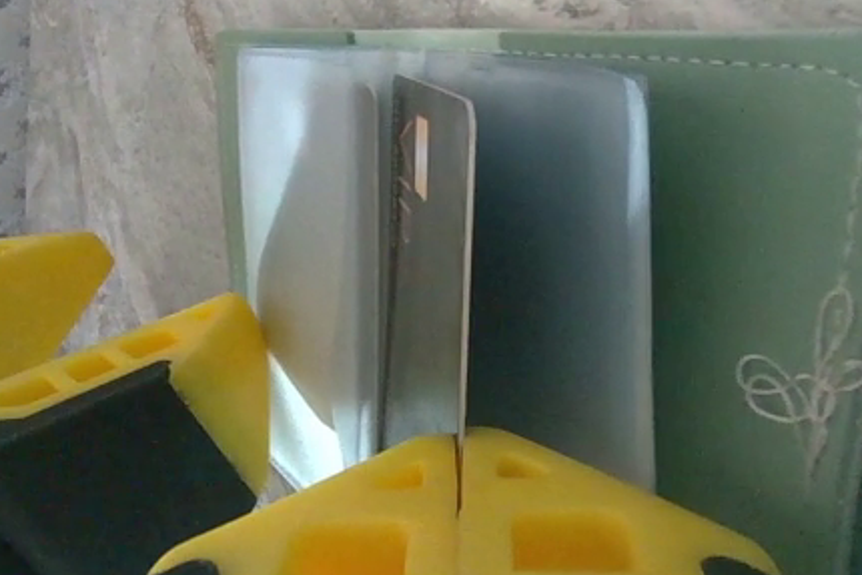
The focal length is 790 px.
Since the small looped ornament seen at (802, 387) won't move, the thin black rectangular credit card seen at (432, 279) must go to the right in the image to meet it.
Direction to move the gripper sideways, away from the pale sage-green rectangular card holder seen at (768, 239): left.
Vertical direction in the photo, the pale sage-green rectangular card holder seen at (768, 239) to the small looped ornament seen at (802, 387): down.
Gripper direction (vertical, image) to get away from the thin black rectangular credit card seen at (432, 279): down.
